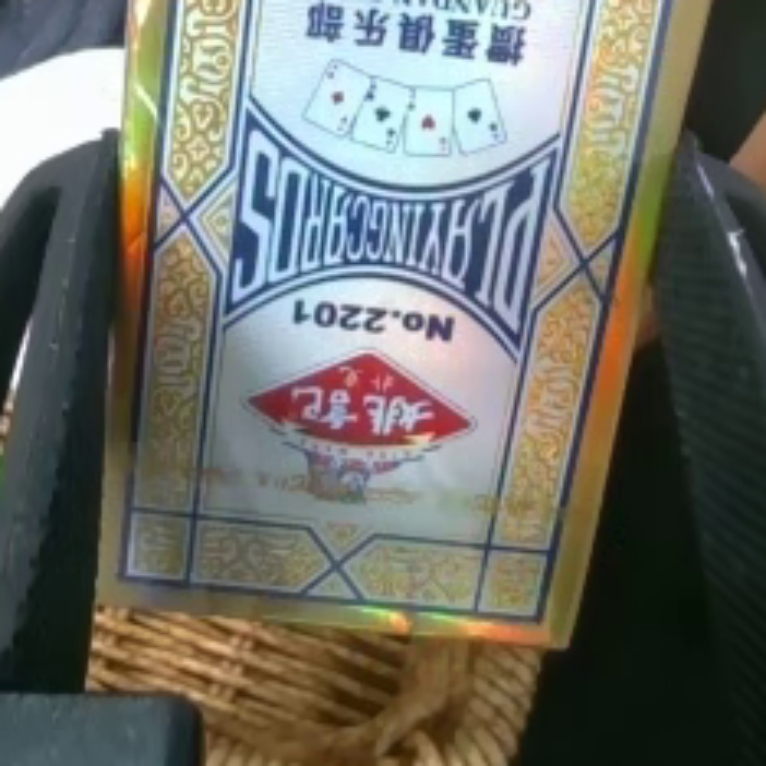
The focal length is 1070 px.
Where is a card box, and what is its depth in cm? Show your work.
Pixel: (391, 204)
Edge pixels: (121, 186), (651, 245)
Span in the image = sqrt((651 - 121)**2 + (245 - 186)**2) = 533 px
Actual span ~ 6.3 cm
Distance from the camera = focal length * actual span / span in the image = 1070 * 6.3 / 533 = 12.6 cm
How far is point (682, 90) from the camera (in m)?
0.120
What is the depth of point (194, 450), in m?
0.132
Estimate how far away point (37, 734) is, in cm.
6.7
